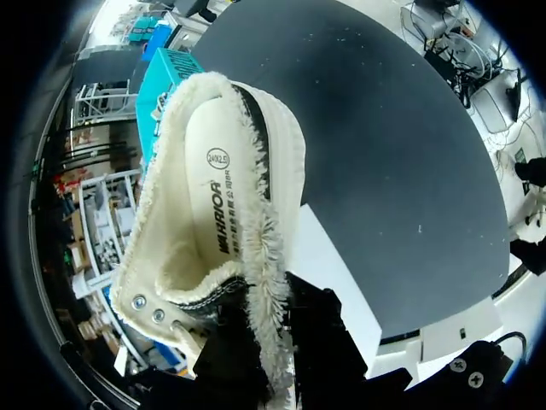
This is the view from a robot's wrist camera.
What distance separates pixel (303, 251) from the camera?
about 27.1cm
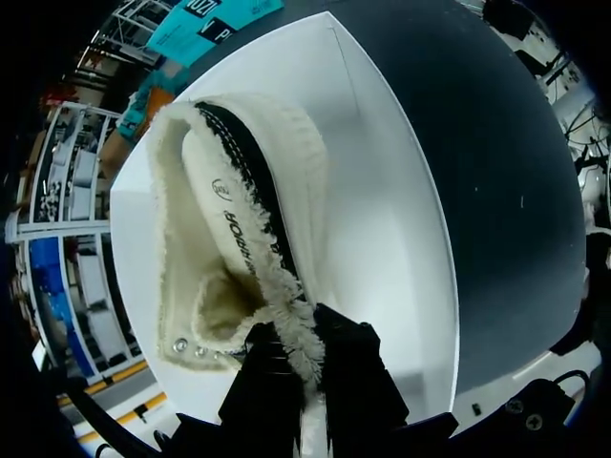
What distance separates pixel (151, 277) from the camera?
about 19.4cm
